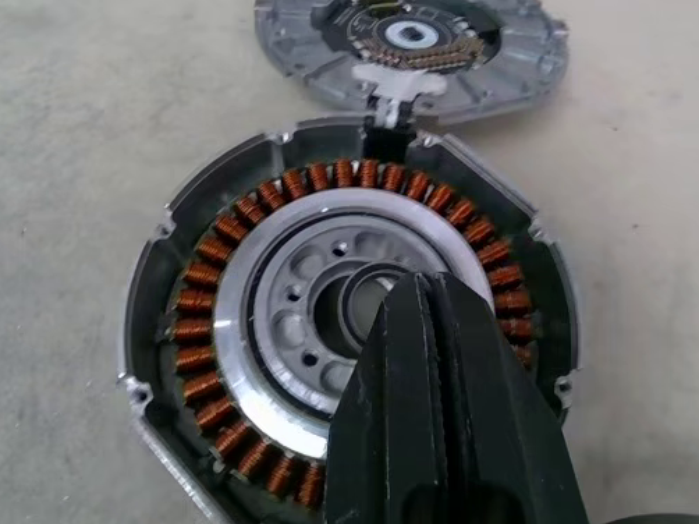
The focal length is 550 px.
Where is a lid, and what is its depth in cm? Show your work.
Location: (404, 13)
Opposite edges: (255, 13), (567, 55)
Span in pixels = sqrt((567 - 255)^2 + (55 - 13)^2) = 315 px
Real span: about 8.9 cm
Distance from the camera = focal length * real span / span in pixels = 550 * 8.9 / 315 = 15.5 cm
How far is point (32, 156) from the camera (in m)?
0.132
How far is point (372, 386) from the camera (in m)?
0.069
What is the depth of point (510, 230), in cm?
11.7
